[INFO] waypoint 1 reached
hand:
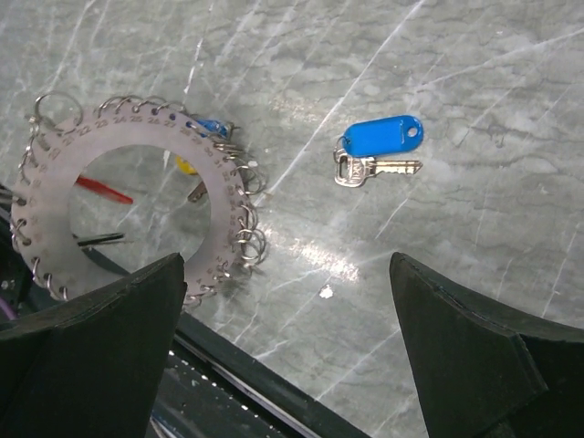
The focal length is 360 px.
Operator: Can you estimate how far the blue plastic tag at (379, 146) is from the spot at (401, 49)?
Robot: 61 millimetres.
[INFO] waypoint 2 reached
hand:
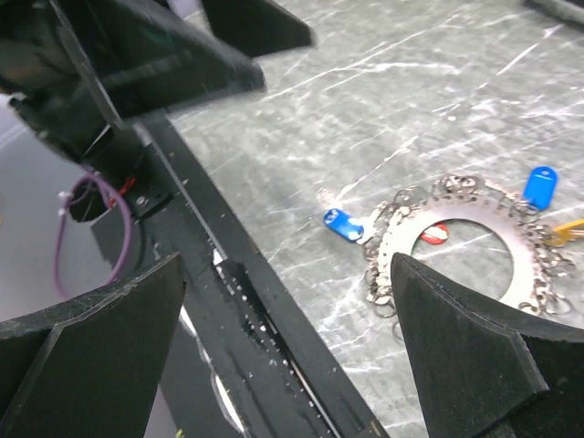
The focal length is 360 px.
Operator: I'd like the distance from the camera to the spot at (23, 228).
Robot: 511 millimetres.
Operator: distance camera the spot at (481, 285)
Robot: 309 millimetres.
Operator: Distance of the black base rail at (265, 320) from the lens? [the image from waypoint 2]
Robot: 352 millimetres.
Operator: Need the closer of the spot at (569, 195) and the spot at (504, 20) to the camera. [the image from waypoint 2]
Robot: The spot at (569, 195).
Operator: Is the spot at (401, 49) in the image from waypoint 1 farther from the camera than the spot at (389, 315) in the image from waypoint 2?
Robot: No.
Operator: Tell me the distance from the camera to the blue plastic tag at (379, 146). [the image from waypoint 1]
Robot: 219 millimetres.
